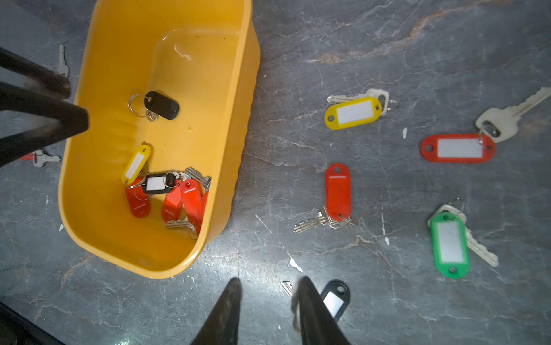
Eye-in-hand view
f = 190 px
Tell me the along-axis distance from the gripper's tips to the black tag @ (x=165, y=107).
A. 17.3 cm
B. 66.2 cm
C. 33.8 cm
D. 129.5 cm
A

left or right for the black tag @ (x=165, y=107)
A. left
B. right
A

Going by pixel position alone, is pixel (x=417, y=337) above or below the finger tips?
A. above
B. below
B

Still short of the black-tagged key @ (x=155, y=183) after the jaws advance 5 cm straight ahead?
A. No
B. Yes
B

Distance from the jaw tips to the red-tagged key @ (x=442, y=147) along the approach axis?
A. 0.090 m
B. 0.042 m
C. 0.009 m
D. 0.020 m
A

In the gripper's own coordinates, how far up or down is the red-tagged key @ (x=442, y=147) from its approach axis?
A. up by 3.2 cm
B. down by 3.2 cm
A

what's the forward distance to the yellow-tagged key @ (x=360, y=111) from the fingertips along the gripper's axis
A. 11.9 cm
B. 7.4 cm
A

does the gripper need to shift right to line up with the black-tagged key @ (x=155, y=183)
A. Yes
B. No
B

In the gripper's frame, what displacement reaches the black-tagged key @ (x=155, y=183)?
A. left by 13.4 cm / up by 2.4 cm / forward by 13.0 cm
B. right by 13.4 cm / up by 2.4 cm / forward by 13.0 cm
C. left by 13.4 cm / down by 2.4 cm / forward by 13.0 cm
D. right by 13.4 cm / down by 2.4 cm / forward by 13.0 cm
C

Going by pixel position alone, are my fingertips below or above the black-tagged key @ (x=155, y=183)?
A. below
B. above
A

